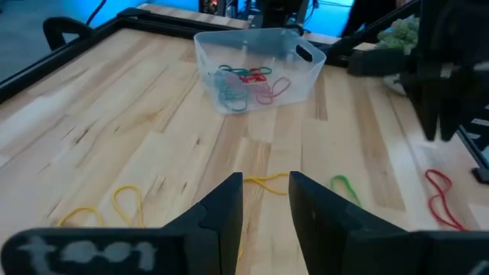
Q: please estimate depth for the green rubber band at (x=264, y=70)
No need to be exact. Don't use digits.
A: Fifty-one centimetres.
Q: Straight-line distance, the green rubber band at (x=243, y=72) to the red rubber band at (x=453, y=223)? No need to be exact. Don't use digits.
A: Forty centimetres.
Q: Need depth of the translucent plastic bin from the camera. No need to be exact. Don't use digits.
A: Forty-nine centimetres.
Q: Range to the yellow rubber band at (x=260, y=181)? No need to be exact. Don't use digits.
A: Thirty-one centimetres.
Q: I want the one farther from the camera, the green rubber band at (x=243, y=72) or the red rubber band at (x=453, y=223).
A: The green rubber band.
